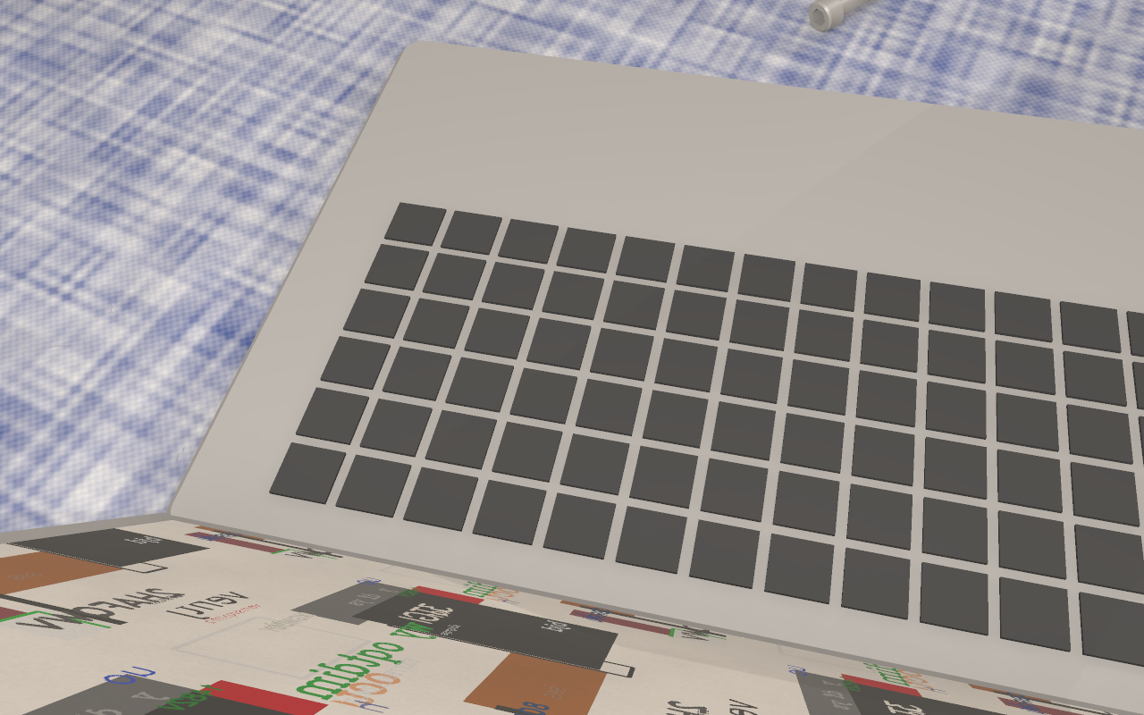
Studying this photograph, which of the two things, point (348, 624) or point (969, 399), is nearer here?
point (348, 624)

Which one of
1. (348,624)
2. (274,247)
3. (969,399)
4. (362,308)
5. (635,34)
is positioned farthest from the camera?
(635,34)

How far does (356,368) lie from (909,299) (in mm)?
167

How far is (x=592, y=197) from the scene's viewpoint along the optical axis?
34.1 cm

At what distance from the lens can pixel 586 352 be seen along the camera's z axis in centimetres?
30.3

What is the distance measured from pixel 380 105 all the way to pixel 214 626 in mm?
244

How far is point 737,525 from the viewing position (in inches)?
10.58

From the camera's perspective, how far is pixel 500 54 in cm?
38.7

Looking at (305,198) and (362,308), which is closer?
(362,308)

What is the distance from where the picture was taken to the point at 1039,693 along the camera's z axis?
9.49 inches

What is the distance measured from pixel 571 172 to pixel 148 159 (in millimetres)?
157

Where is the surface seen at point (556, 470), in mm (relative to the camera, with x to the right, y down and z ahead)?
(-4, 31, 280)

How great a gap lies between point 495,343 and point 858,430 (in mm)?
107

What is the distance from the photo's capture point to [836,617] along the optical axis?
0.25 m

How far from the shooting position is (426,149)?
357 millimetres

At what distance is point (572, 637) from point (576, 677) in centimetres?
3.2

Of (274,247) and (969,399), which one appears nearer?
(969,399)

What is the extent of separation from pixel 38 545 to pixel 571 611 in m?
0.11

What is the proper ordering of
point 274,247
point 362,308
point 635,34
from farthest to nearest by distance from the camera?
point 635,34 > point 274,247 > point 362,308

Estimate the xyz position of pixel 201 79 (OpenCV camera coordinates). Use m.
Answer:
(-0.144, -0.108, 0.401)

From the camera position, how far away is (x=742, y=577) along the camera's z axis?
25.9 cm

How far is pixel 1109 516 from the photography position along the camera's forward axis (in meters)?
0.27

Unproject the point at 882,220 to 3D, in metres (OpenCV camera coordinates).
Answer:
(0.100, -0.044, 0.332)
